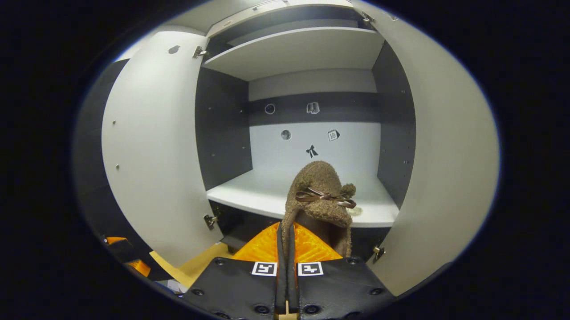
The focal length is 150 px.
Give me the range from the camera to the spot at (346, 222). Answer in centimeters.
=> 12.7
If I'm looking through this camera, how far away is the spot at (348, 160) (centimeters)?
=> 44.7
The spot at (285, 82) — depth (centimeters)?
=> 44.3
